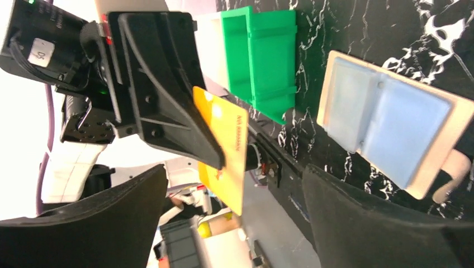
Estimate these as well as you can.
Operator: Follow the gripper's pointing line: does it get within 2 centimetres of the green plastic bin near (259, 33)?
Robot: No
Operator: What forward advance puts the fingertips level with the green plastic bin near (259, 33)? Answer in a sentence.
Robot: Moving straight along its axis, the tool tip reaches the level of the green plastic bin near (259, 33) after 23.6 centimetres.
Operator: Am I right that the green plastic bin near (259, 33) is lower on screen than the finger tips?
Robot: No.
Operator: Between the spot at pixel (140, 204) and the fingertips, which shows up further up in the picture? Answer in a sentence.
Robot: In the picture, the fingertips appear further up.
